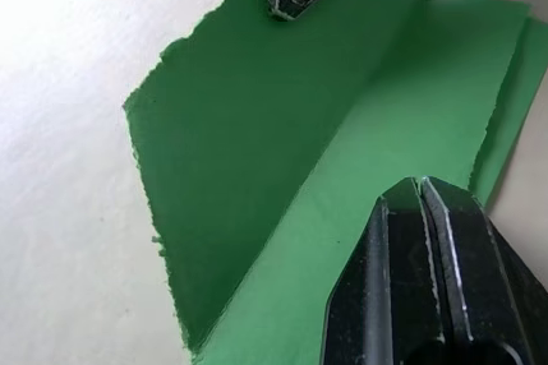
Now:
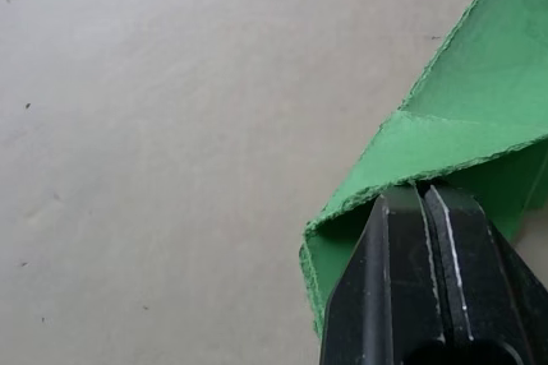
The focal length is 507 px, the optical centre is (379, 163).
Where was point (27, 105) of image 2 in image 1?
out of view
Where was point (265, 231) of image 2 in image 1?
[143, 303]
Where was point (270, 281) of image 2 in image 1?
[148, 351]
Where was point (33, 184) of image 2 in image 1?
out of view
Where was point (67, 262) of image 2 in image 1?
out of view
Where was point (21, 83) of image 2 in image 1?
out of view
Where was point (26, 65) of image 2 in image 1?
out of view
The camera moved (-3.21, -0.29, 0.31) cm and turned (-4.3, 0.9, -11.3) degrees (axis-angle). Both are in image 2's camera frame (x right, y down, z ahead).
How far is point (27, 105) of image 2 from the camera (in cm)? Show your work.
Same point in image 1: out of view, so can't triangulate
Estimated depth ≈ 12.1 cm
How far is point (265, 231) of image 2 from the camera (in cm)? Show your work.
Same point in image 1: (143, 303)
Lens distortion: small
Corrected for the turn = (143, 303) rotated by (4.3, -0.9, 11.3) degrees = (118, 215)
Parallax in x = 118 − 265 = -147 px
Pixels from centre = 118 − 379 = -261 px
Depth = (focal length × move right − pixels from centre × move ahead) / parallax = (507 × (-3.21) − (-261) × 0.31) / (-147) = (-1627.47 − (-80.91)) / (-147) = -1546.56 / (-147) = 10.5 cm
